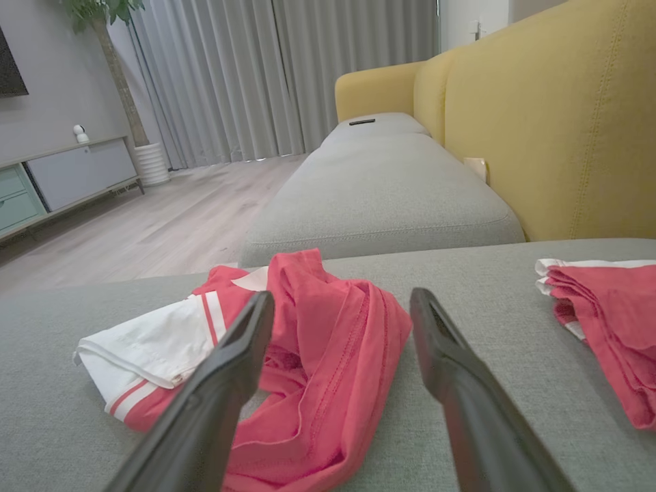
Q1. Of the two, point [585, 470] and point [594, 277], which is closest to the camera?
A1. point [585, 470]

Q2. How far are point [648, 316] and point [87, 137] from each other? Use inches. No need to be exact.
A2. 141

Q3. distance point [223, 119] and point [585, 470]
Use inches. No need to be exact.
A3. 162

Q4. Compute the depth of point [223, 119] in camera coordinates. Use inches. No need to be exact.
A4. 149

Q5. Which is at a greater distance from the camera, point [87, 137] or point [340, 61]?
A5. point [340, 61]

Q6. Where along the depth axis is point [648, 316], counting from the camera? Use inches. No need to be exact.
A6. 8

Q7. What's the camera's distance to point [39, 458]? Use inches. No need to be exact.
A7. 9

